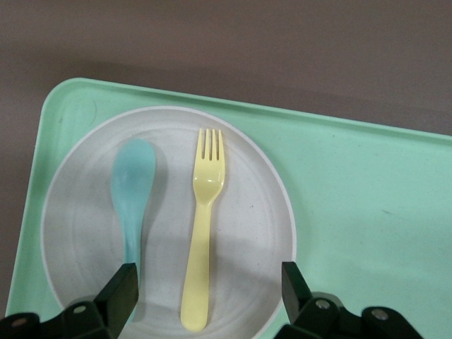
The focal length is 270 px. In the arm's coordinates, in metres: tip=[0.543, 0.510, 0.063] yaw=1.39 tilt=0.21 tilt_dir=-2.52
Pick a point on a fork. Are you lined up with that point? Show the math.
Fork: pixel (200, 234)
Where the gripper would land: (224, 247)
Error right in the picture ≈ -0.017 m
Error up in the picture ≈ 0.012 m
Picture right, in the arm's axes = (cos(yaw), sin(yaw)) = (cos(1.39), sin(1.39)) = (0.180, 0.984)
Picture up, in the arm's axes = (-sin(yaw), cos(yaw)) = (-0.984, 0.180)
Move = error right · picture right + error up · picture up = -0.017 · (0.180, 0.984) + 0.012 · (-0.984, 0.180) = (-0.015, -0.015) m
New position = tip + move = (0.543, 0.510) + (-0.015, -0.015) = (0.528, 0.495) m
Distance to move = √((-0.015)² + (-0.015)²) = 0.021 m
Lined up (within 0.02 m)? 0.021 ≥ 0.02, so no
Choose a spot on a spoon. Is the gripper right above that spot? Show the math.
Spoon: pixel (132, 191)
Where the gripper would land: (224, 247)
Error right in the picture ≈ -0.068 m
Error up in the picture ≈ 0.046 m
Picture right, in the arm's axes = (cos(yaw), sin(yaw)) = (cos(1.39), sin(1.39)) = (0.180, 0.984)
Picture up, in the arm's axes = (-sin(yaw), cos(yaw)) = (-0.984, 0.180)
Move = error right · picture right + error up · picture up = -0.068 · (0.180, 0.984) + 0.046 · (-0.984, 0.180) = (-0.058, -0.059) m
New position = tip + move = (0.543, 0.510) + (-0.058, -0.059) = (0.485, 0.451) m
Distance to move = √((-0.058)² + (-0.059)²) = 0.083 m
Lined up (within 0.02 m)? 0.083 ≥ 0.02, so no
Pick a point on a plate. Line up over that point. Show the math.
Plate: pixel (255, 204)
Where the gripper would land: (224, 247)
Error right in the picture ≈ 0.026 m
Error up in the picture ≈ 0.034 m
Picture right, in the arm's axes = (cos(yaw), sin(yaw)) = (cos(1.39), sin(1.39)) = (0.180, 0.984)
Picture up, in the arm's axes = (-sin(yaw), cos(yaw)) = (-0.984, 0.180)
Move = error right · picture right + error up · picture up = 0.026 · (0.180, 0.984) + 0.034 · (-0.984, 0.180) = (-0.029, 0.032) m
New position = tip + move = (0.543, 0.510) + (-0.029, 0.032) = (0.514, 0.542) m
Distance to move = √((-0.029)² + 0.032²) = 0.043 m
Lined up before moving (within 0.02 m)? 0.043 ≥ 0.02, so no
